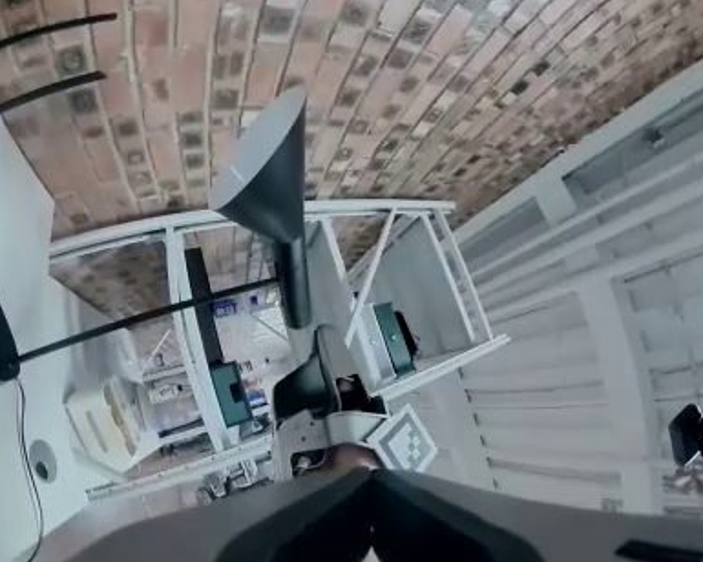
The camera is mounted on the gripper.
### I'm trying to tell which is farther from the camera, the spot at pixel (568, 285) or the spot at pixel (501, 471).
spot at pixel (501, 471)

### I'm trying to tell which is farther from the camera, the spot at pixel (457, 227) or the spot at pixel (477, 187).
spot at pixel (457, 227)

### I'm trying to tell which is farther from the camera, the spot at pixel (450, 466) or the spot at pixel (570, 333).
spot at pixel (450, 466)

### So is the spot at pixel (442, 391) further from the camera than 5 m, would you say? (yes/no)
no

